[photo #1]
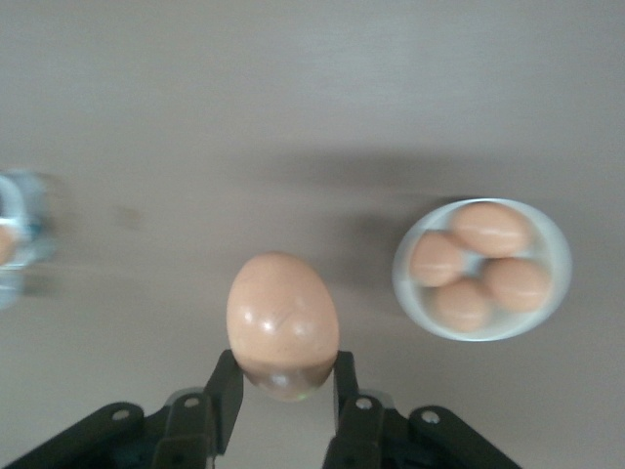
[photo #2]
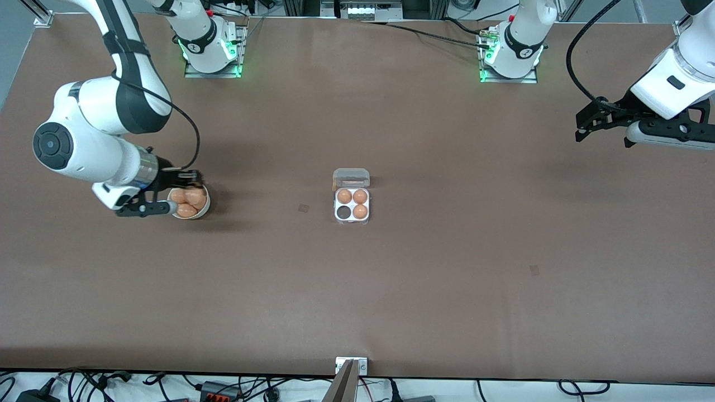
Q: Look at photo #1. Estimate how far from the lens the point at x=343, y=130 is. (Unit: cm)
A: 31.5
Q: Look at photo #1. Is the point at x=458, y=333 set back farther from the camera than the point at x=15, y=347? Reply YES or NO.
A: NO
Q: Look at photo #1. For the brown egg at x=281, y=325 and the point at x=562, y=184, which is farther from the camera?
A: point at x=562, y=184
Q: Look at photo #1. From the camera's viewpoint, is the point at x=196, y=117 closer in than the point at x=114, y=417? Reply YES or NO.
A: NO
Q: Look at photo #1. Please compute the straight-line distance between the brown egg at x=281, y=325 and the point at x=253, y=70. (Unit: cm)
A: 24.8
